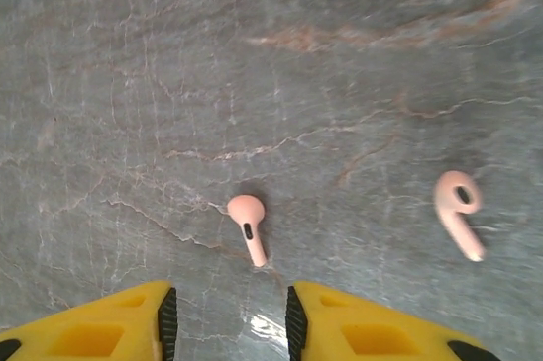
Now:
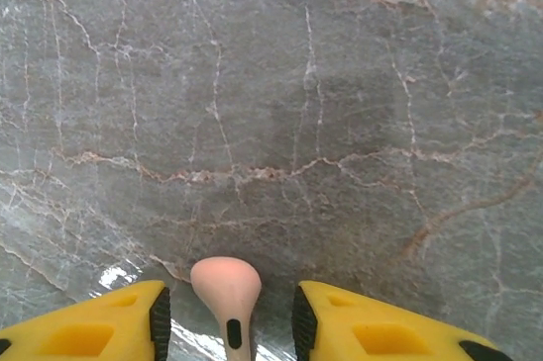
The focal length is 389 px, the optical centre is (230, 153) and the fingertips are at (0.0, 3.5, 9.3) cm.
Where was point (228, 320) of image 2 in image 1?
[244, 223]
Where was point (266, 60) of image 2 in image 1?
[254, 90]
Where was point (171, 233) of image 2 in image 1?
[218, 189]
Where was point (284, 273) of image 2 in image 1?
[277, 203]
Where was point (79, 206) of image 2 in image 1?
[170, 180]
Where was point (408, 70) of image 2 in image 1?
[324, 85]
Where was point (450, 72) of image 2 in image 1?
[346, 83]
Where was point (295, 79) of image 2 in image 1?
[270, 98]
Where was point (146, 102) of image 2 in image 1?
[198, 120]
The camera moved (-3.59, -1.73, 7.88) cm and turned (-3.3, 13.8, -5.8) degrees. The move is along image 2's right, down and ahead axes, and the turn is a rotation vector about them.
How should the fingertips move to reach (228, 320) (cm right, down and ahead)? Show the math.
Same point in image 1: (244, 223)
Lens distortion: small
Without the rotation = (244, 223) rotated by (3.3, -13.8, 5.8) degrees = (143, 198)
Parallax in y = 198 - 320 = -122 px
Pixels from centre = 198 - 153 = 45 px
Depth = (focal length * move down - pixels from centre * move ahead) / parallax = (389 * (-1.73) - 45 * 7.88) / (-122) = (-672.97 - 354.6) / (-122) = -1027.57 / (-122) = 8.4 cm
Right of the camera = (x - centre x) * depth / focal length = (228 - 230) * 8.4 / 389 = 0.0 cm
Down from the camera = (y - centre y) * depth / focal length = (320 - 153) * 8.4 / 389 = 3.6 cm
From the fingertips = (right, down, depth) - fingertips = (0.0, 3.6, 8.4) - (0.0, 3.5, 9.3) = (0.0, 0.1, -0.9) cm
Would the fingertips close on that exact spot? yes
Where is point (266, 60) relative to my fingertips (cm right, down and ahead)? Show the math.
Same point in image 1: (254, 90)
Lens distortion: small
Without the rotation = (254, 90) rotated by (3.3, -13.8, 5.8) degrees = (167, 64)
Parallax in x = 167 - 266 = -99 px
Pixels from centre = 167 - 230 = -63 px
Depth = (focal length * move right - pixels from centre * move ahead) / parallax = (389 * (-3.59) - (-63) * 7.88) / (-99) = (-1396.51 - (-496.44)) / (-99) = -900.07 / (-99) = 9.1 cm
Right of the camera = (x - centre x) * depth / focal length = (266 - 230) * 9.1 / 389 = 0.8 cm
Down from the camera = (y - centre y) * depth / focal length = (60 - 153) * 9.1 / 389 = -2.2 cm
From the fingertips = (right, down, depth) - fingertips = (0.8, -2.2, 9.1) - (0.0, 3.5, 9.3) = (0.8, -5.7, -0.2) cm
Would the fingertips close on that exact spot? no
